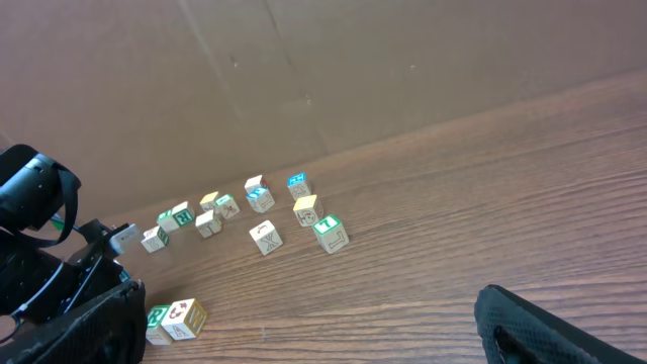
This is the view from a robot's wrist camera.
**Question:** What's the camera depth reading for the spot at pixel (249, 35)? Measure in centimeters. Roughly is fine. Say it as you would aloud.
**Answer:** fifty-six centimetres

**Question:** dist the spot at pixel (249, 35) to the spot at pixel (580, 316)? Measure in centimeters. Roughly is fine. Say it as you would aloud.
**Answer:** fifty-seven centimetres

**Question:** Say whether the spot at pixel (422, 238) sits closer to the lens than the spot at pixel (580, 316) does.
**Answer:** nope

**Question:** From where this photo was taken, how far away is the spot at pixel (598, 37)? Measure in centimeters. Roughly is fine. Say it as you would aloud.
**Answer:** forty-eight centimetres

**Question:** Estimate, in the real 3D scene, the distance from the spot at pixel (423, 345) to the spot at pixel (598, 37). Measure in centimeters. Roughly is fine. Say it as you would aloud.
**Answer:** fifty-two centimetres

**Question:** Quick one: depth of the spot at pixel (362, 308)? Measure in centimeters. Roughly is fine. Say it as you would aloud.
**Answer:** thirty-one centimetres

